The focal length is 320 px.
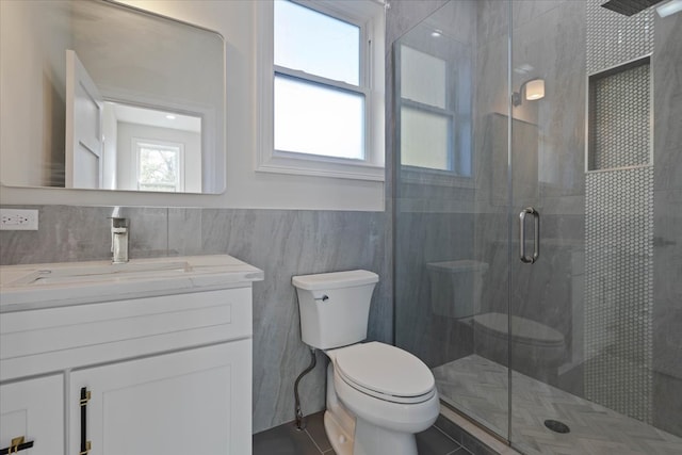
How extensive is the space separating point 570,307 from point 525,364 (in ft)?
1.34

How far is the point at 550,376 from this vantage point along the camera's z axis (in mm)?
1758

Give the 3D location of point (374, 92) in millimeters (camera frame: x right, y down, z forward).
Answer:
(205, -826, 1944)

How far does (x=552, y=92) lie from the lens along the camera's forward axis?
1.78 metres

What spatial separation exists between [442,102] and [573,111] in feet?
2.27

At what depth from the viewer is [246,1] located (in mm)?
1501

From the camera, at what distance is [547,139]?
177 cm

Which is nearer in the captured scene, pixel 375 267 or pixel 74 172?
pixel 74 172

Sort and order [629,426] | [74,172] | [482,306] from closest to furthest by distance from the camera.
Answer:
[74,172] < [629,426] < [482,306]

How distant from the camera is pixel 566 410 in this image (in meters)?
1.61

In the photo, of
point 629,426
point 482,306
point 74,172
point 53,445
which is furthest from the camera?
point 482,306

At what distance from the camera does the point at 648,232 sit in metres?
1.44

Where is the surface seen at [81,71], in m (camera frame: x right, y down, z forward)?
(-0.98, -0.59, 1.21)

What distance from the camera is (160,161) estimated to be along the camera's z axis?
4.39 ft

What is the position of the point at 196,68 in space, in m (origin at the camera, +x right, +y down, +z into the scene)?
(-0.64, -0.70, 1.40)

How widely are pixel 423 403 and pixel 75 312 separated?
1.07 metres

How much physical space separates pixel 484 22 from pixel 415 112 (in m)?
0.79

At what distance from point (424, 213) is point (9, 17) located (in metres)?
1.99

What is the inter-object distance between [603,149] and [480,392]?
1421 mm

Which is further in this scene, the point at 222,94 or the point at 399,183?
the point at 399,183

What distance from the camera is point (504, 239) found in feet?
5.87

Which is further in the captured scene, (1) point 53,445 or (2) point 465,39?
(2) point 465,39

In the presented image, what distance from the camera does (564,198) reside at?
1.73 m
